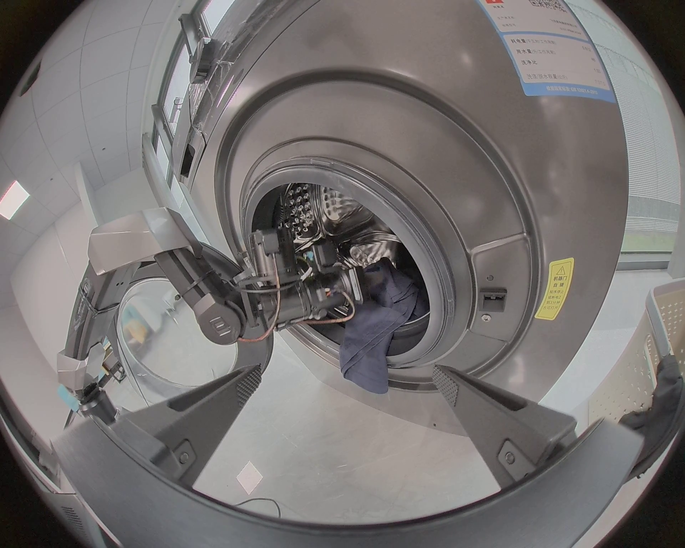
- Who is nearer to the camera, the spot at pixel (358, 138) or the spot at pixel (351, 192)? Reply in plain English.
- The spot at pixel (358, 138) is closer.
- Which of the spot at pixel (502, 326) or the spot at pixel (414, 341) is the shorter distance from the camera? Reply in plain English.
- The spot at pixel (502, 326) is in front.
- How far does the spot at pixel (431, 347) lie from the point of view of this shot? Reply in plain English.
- Estimated at 19.4 cm.
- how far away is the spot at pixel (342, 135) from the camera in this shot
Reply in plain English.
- The spot at pixel (342, 135) sits about 11.9 cm away.
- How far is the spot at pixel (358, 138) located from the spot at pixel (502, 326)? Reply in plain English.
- 19.3 cm
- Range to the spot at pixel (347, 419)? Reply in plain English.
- 47.9 cm or so.
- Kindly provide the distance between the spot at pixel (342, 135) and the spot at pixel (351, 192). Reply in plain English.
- It comes to 4.5 cm.
